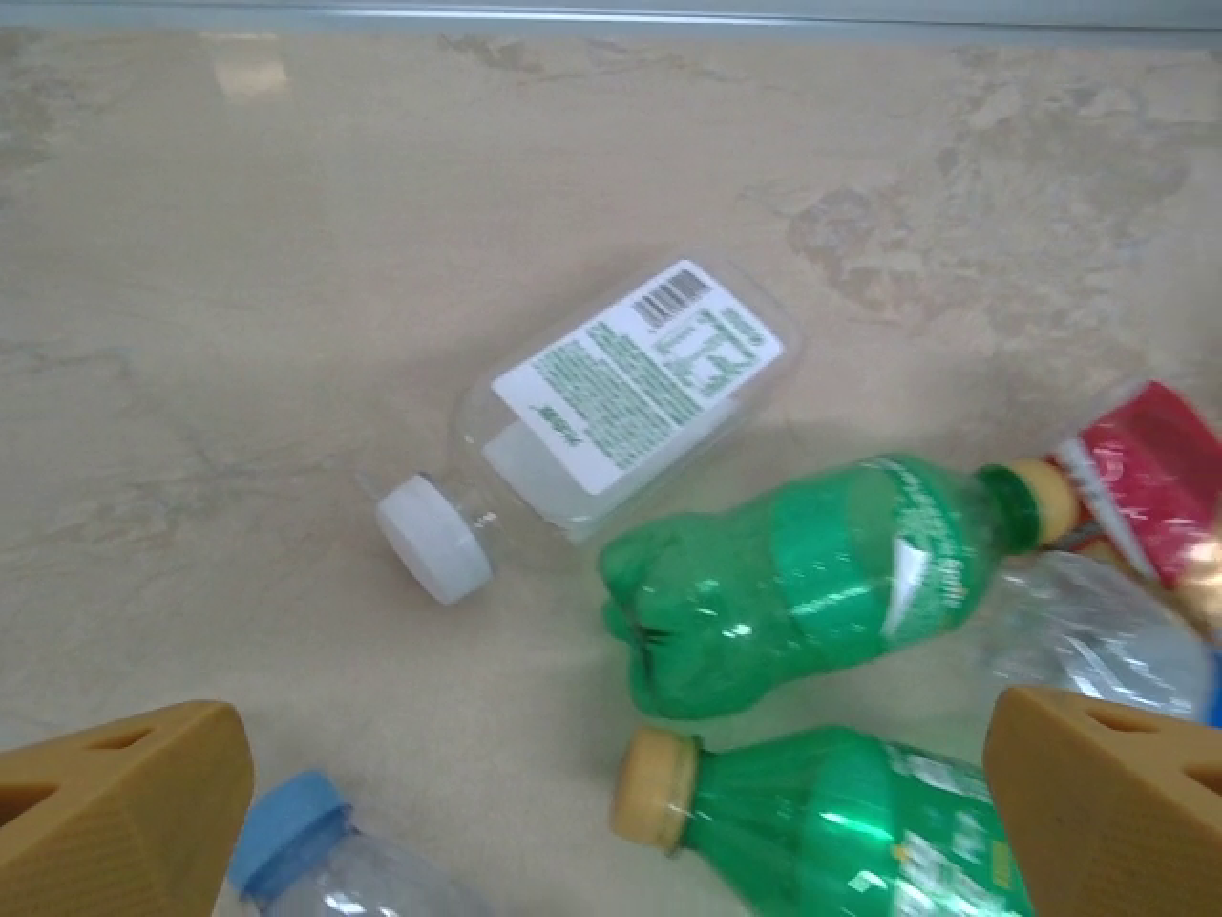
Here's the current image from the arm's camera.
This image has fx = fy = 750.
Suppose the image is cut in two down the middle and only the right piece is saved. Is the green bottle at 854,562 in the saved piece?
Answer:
Yes.
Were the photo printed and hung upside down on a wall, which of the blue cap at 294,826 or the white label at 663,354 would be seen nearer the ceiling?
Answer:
The blue cap.
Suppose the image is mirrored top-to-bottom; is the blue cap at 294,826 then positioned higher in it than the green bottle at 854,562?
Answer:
Yes.
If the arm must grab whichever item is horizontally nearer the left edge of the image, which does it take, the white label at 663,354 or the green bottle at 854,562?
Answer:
The white label.
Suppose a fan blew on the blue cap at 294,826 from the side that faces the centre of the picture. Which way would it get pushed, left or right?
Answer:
Left.
